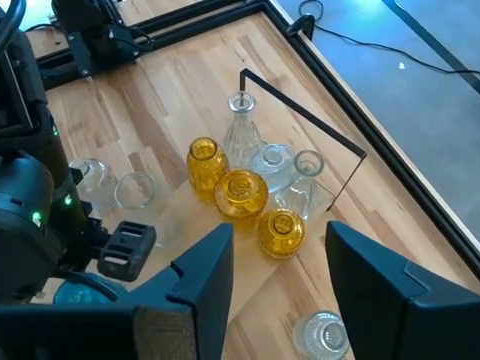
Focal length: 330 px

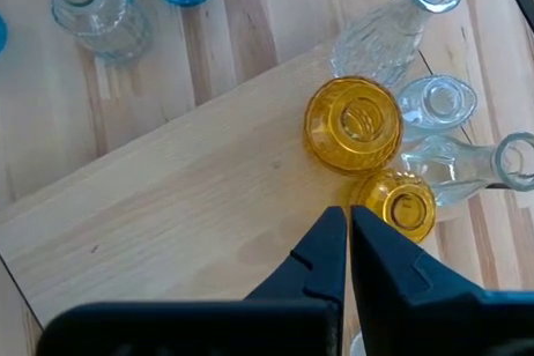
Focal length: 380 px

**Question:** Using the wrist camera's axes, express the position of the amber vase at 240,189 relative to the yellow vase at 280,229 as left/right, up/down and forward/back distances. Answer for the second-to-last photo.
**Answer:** 49 mm to the left, 48 mm up, 22 mm forward

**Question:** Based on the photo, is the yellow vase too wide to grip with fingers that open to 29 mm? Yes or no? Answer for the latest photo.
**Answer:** Yes

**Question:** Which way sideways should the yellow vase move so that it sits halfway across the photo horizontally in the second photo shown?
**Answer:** Left

